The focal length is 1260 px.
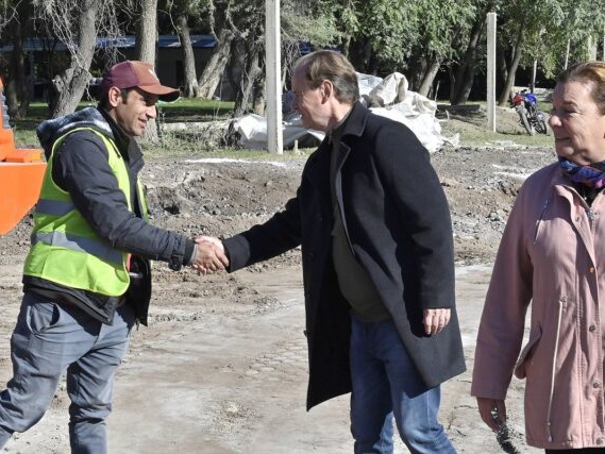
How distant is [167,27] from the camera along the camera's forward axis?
2085 inches

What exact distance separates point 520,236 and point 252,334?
5.17 metres

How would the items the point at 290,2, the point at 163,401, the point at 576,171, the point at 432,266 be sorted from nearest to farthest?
the point at 576,171 → the point at 432,266 → the point at 163,401 → the point at 290,2

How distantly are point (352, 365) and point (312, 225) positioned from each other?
522 mm

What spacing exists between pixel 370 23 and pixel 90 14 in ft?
33.2

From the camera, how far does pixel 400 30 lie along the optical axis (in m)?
28.6

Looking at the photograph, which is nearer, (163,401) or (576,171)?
(576,171)

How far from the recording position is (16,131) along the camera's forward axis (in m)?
25.1

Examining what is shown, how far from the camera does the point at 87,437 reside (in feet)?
15.7

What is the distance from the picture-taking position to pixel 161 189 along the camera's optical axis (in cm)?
1448

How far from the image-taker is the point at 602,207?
3524 mm

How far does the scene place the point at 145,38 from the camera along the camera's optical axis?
71.5ft

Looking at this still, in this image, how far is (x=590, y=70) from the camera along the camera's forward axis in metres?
3.57

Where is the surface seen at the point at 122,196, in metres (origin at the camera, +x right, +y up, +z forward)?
(-0.67, 0.11, 4.66)

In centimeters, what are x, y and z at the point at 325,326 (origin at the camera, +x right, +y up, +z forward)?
(8, -36, 455)

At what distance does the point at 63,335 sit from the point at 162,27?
4861cm

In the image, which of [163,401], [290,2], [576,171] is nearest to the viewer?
[576,171]

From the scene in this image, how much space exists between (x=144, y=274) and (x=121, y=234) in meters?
0.34

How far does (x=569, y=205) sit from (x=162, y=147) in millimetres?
17463

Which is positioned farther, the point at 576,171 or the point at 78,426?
the point at 78,426

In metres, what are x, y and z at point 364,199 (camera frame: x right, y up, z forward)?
(0.21, 0.10, 4.36)

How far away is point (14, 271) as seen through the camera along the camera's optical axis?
440 inches
